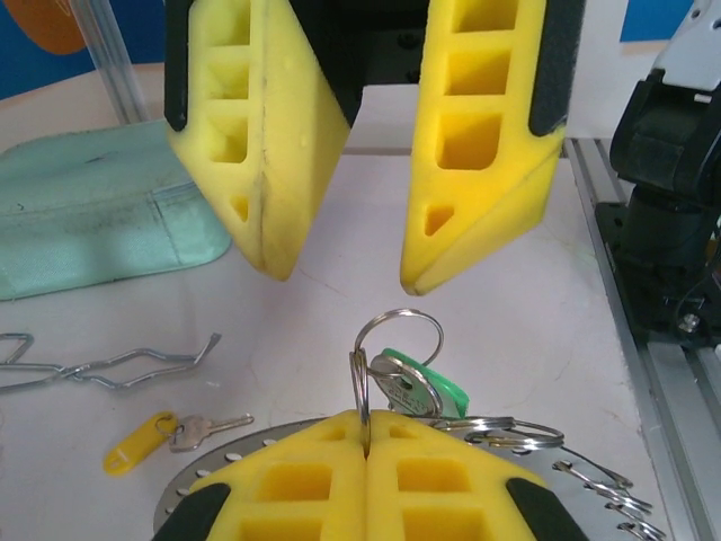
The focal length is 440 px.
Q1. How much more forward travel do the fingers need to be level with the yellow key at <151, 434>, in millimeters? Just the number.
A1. 141

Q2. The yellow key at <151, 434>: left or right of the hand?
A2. left

